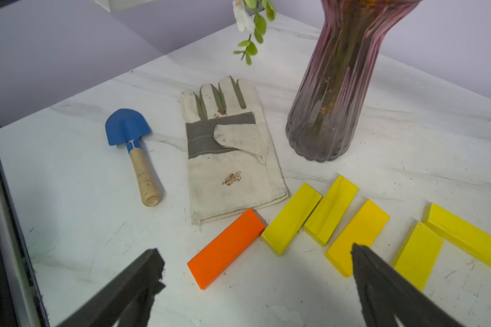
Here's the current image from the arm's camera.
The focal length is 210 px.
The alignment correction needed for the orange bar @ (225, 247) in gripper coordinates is 3.5 centimetres to the left and 11.5 centimetres down.
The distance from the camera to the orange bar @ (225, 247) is 23.3 centimetres.
